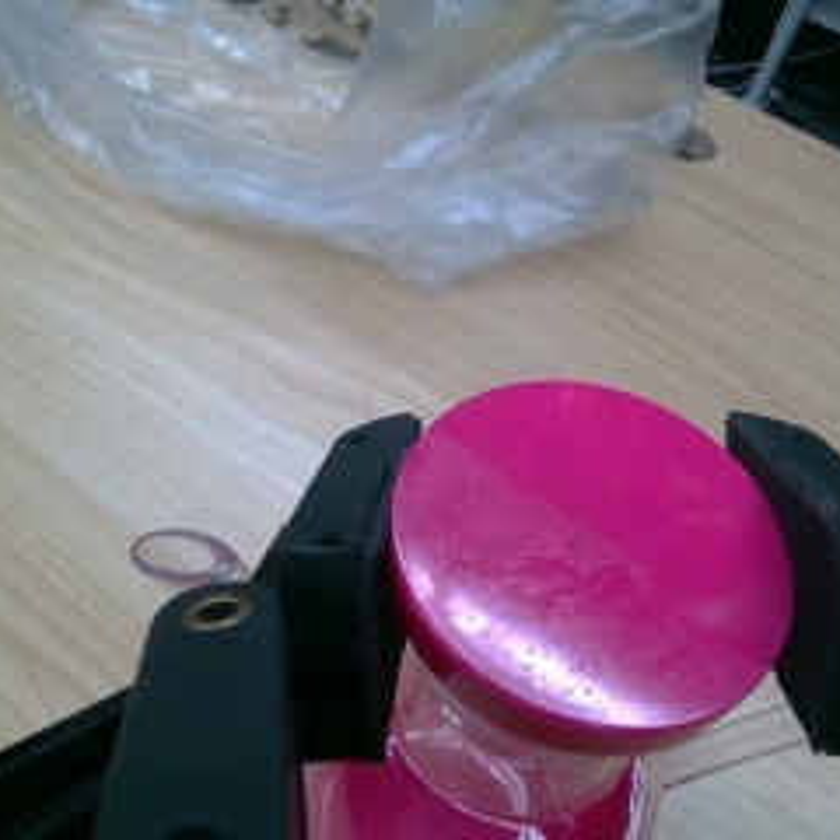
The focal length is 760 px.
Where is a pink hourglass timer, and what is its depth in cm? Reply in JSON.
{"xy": [593, 575], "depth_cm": 7.4}
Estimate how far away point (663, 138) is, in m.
0.311
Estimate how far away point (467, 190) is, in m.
0.286
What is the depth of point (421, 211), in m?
0.285
